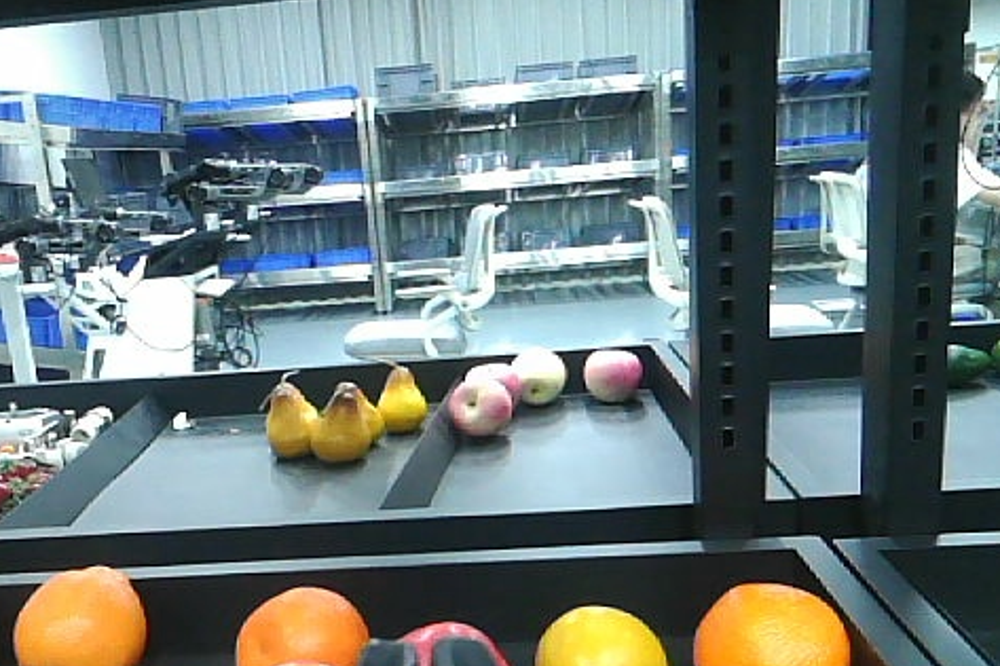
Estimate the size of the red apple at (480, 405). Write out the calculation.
Physical size ≈ 8.3 cm
Endpoints: (467, 379), (494, 433)
Size in the image = √((494 - 467)² + (433 - 379)²) = 60 px
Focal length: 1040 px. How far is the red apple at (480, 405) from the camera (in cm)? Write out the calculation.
Depth = focal length × physical size / size in the image = 1040 × 8.3 / 60 = 143.9 cm
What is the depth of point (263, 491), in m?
1.23
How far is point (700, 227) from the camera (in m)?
0.74
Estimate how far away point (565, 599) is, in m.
0.80
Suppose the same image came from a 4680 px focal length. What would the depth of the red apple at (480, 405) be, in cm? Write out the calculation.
Depth = focal length × physical size / size in the image = 4680 × 8.3 / 60 = 647.4 cm
